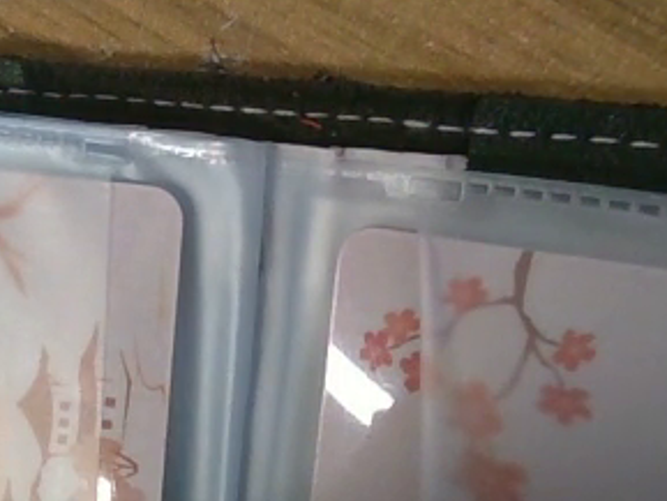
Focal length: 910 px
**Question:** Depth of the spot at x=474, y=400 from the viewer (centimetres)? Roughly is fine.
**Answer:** I'd estimate 8cm.

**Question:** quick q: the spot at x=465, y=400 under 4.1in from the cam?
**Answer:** yep

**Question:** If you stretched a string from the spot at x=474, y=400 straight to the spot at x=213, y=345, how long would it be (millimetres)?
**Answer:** Close to 24mm.

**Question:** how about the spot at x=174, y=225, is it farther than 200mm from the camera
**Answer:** nope

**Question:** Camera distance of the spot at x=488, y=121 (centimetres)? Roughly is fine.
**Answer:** Looks like 8cm.

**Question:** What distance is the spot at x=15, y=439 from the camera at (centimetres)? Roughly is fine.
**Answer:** About 8cm.

